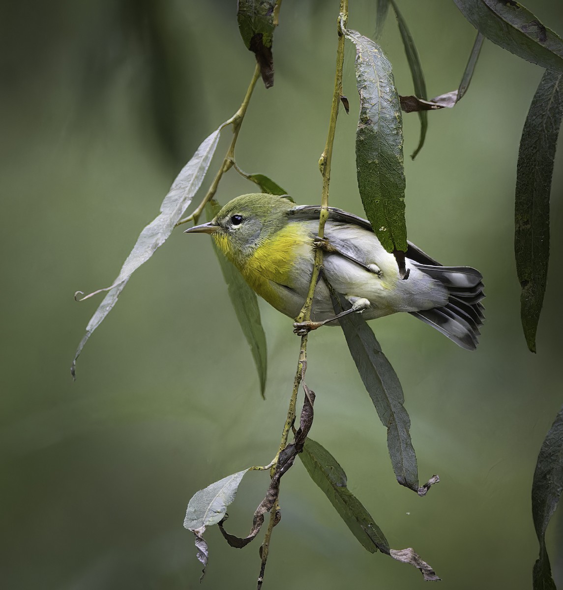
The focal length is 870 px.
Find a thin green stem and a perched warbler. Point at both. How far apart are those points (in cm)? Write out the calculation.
Thin green stem: at (315, 277), depth ≈ 28.7 cm
Perched warbler: at (346, 266), depth ≈ 31.5 cm
Gap across the image ≈ 1.3 cm
Depth gap = 31.5 - 28.7 = 2.8 cm
Total distance = √(gap across the image² + depth gap²) = √(1.3² + 2.8²) = 3.1 cm
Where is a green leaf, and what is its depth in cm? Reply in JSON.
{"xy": [535, 197], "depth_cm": 29.7}
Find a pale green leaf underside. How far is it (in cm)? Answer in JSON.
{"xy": [156, 230], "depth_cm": 28.0}
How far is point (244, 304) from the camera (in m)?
0.360
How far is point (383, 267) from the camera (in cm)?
32.0
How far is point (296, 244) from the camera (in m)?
0.319
